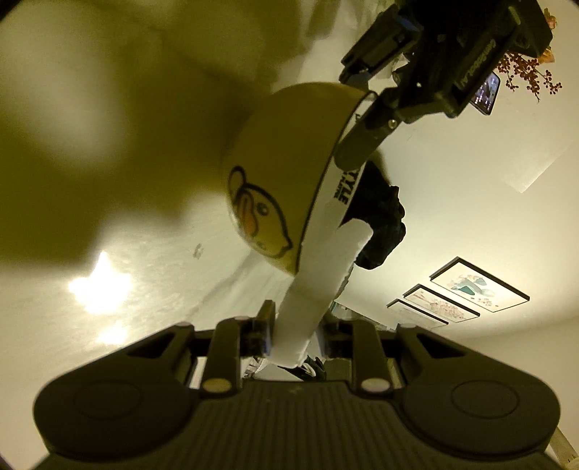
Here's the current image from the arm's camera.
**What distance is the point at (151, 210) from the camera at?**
Roughly 5.2 inches

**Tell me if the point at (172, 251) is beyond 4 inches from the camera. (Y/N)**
Y

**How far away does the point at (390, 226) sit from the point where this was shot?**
Roughly 46.2 inches

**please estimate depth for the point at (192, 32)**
Roughly 3.7 inches

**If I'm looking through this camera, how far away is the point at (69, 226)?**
Roughly 3.4 inches

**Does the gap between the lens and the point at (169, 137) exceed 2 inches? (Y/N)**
Y

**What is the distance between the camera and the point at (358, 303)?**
Roughly 163.4 inches

